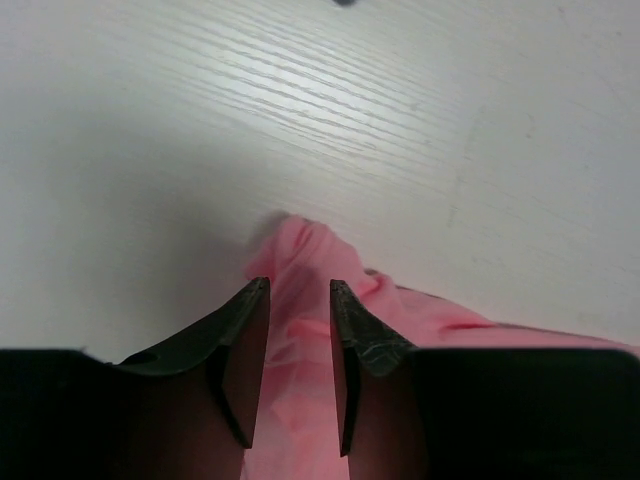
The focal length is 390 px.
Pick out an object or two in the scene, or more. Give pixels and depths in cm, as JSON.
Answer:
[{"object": "bunched pink cloth", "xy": [301, 251], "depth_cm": 19.2}]

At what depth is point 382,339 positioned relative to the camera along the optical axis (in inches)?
3.47

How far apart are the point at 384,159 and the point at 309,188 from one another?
0.041 metres

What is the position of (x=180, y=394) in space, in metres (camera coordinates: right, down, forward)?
(-0.018, 0.021, 0.054)

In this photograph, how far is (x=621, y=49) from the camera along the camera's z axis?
204 mm

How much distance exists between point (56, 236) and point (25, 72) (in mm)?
71

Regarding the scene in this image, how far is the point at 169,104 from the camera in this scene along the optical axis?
17.5 centimetres

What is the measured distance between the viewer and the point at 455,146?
0.203 m

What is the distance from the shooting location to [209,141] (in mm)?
182

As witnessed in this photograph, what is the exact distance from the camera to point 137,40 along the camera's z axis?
0.166 metres

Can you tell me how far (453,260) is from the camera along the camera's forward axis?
22.0 cm

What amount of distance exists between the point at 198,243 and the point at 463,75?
156 mm

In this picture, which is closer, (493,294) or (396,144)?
(396,144)

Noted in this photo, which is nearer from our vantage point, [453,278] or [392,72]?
[392,72]

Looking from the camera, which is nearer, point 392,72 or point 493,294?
point 392,72

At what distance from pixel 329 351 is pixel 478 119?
0.143 m

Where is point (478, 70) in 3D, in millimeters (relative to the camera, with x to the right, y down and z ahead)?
(83, -87, 195)

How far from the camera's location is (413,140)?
0.651ft
